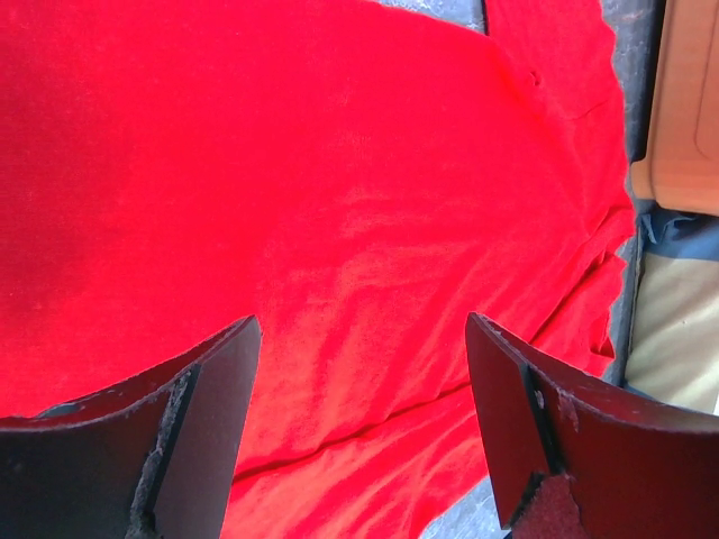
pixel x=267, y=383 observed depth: 22.5cm
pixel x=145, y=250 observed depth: 17.4cm
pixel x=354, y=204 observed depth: 24.1cm
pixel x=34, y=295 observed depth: 15.3cm
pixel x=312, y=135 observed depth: 21.5cm
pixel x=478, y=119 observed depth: 29.5cm
